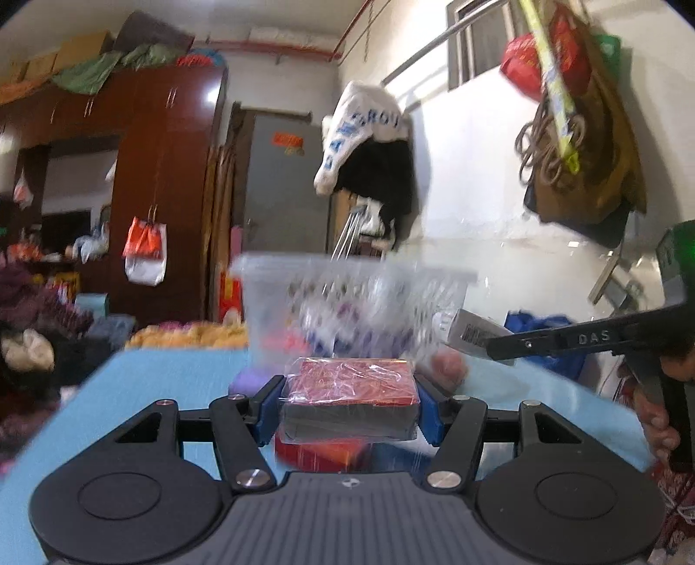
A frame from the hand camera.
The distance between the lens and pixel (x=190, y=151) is 7 feet.
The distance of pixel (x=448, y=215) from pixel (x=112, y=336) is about 5 feet.
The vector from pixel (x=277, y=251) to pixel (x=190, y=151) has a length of 4 feet.
